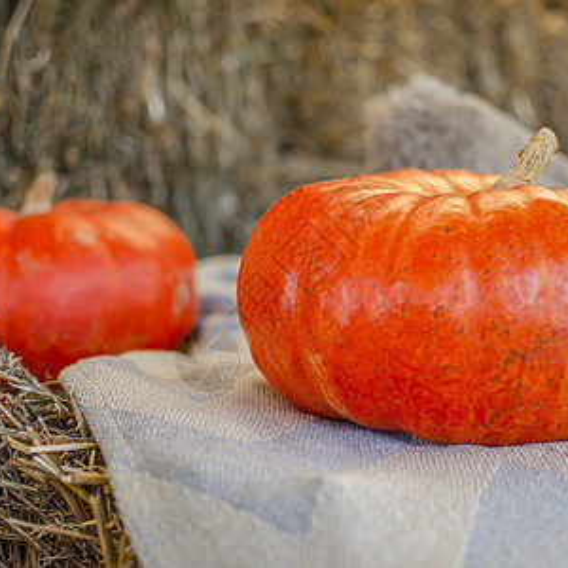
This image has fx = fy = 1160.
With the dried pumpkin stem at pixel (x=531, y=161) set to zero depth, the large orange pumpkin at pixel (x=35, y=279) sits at 16.4 cm.
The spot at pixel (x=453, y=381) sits 69.1 cm from the camera.
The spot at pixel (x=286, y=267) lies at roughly 73.8 cm from the camera.
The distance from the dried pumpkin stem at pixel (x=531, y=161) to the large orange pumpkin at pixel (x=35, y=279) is 40.7 cm.
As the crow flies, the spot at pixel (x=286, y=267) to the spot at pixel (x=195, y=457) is 14.3 cm.
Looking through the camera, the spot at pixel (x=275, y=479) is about 64.6 cm away.
